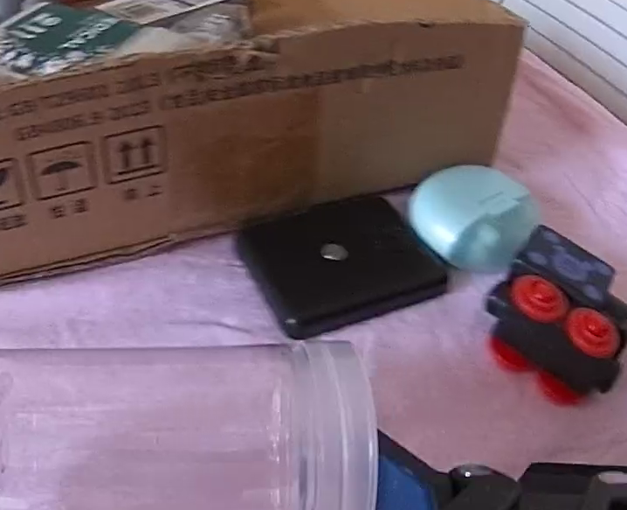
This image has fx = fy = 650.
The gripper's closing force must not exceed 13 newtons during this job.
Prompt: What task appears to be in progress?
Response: Possibly handling small items on fabric

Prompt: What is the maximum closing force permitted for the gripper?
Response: The maximum permitted closing force is 13 newtons.

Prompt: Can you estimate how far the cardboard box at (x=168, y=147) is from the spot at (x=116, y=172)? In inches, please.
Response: 0.7 in.

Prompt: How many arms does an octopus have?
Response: An octopus has eight arms.

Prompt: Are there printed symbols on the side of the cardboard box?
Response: Yes, printed symbols are visible on the side of the box.

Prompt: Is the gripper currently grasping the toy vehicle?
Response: No, the toy vehicle is resting on the fabric and is not being grasped.

